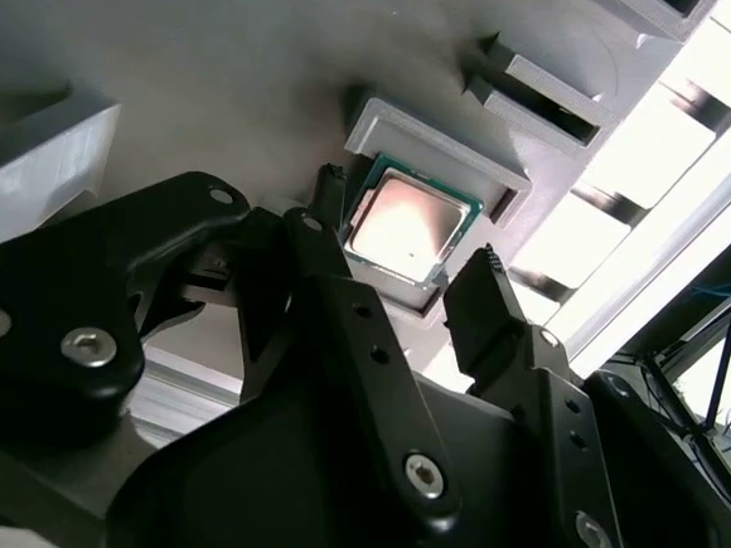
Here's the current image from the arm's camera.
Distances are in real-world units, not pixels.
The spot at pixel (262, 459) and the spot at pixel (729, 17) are 17.5cm apart.
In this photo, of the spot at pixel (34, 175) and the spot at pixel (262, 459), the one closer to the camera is the spot at pixel (262, 459).
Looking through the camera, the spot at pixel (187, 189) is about 10.7cm away.
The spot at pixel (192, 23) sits 14.1cm from the camera.
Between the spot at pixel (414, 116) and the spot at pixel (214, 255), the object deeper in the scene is the spot at pixel (414, 116).
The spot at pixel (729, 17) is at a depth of 14.4cm.
